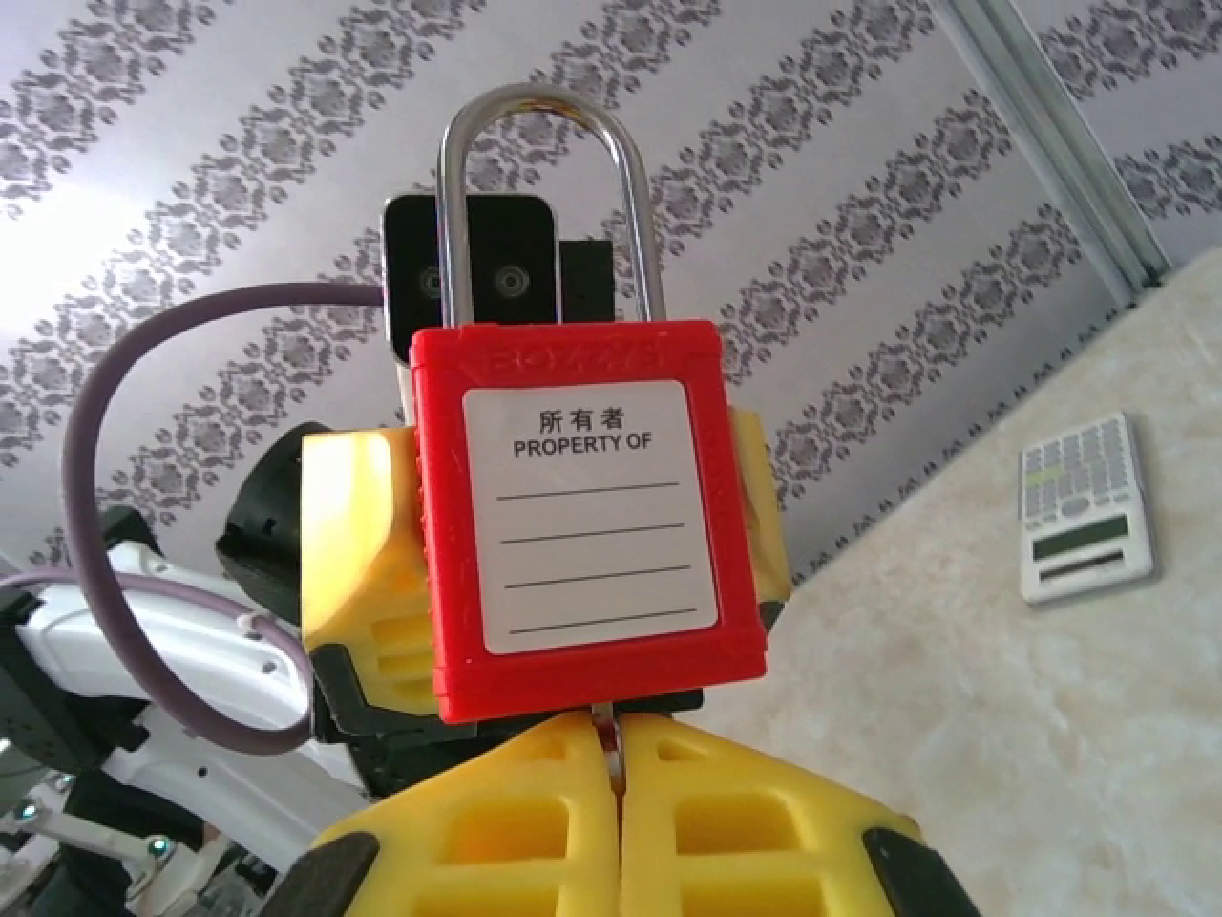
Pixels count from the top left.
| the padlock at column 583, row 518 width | 0.037 m |
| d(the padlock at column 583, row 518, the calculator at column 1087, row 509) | 0.535 m |
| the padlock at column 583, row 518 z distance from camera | 0.086 m |
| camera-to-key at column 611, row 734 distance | 0.083 m |
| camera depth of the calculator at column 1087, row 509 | 0.508 m |
